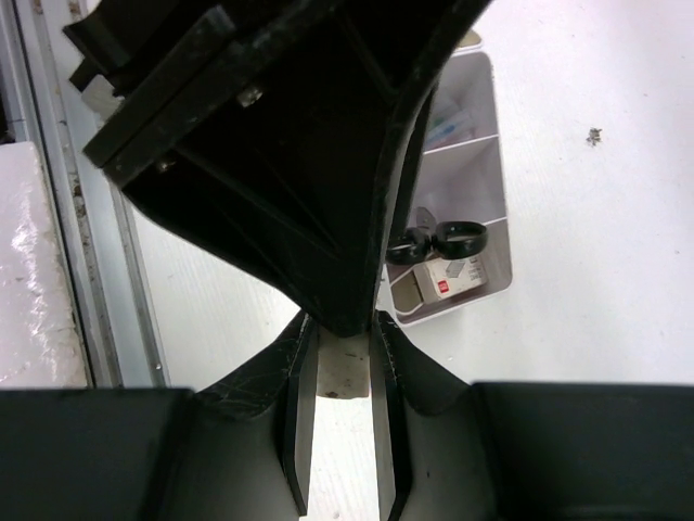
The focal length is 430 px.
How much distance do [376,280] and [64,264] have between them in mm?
293

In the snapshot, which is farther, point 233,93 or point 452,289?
point 452,289

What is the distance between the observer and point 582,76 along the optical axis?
43.7cm

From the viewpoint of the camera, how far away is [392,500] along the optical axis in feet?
0.23

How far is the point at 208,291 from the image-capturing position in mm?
329

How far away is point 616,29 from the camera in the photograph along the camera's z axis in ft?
1.50

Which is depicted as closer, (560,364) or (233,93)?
(233,93)

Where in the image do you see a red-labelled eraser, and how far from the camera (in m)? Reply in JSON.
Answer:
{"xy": [449, 280], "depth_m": 0.309}

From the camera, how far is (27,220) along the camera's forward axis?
1.034 ft

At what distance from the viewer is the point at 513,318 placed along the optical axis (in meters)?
0.37

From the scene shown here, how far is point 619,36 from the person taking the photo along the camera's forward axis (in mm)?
456

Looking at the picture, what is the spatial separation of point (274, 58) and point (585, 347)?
399mm

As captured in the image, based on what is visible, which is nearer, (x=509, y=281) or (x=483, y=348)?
(x=509, y=281)

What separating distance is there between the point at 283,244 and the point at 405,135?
0.05 m

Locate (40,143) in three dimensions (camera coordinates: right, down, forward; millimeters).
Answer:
(-238, -90, 332)

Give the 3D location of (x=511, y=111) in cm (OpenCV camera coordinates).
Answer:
(16.3, -14.3, 41.2)

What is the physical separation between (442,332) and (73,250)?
297mm

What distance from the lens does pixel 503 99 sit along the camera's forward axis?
41.3 cm
